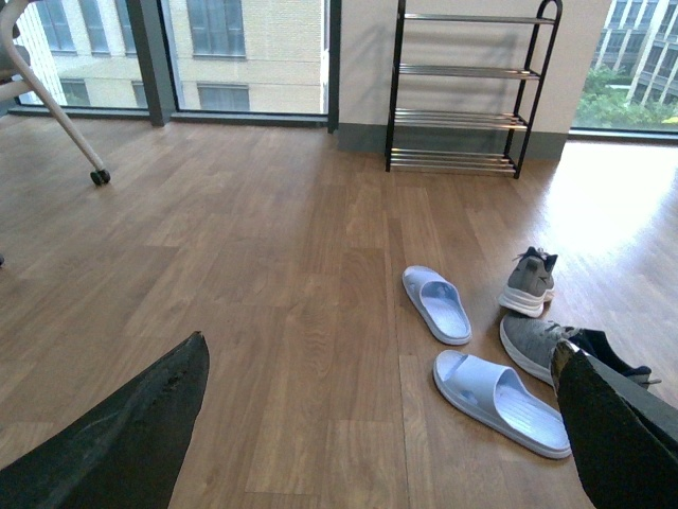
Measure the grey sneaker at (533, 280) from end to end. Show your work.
Physical size ~ 14.3 cm
Endpoints: (518, 311), (547, 253)
Apparent size = sqrt((547 - 518)**2 + (311 - 253)**2) = 65 px
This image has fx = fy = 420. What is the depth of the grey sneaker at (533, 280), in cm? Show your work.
Distance = focal length * physical size / apparent size = 420 * 14.3 / 65 = 92.4 cm
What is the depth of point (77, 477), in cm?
6.0
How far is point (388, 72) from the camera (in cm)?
159.8
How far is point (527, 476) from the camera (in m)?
0.591
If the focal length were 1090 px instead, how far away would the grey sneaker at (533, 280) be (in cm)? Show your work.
Distance = focal length * physical size / apparent size = 1090 * 14.3 / 65 = 239.8 cm
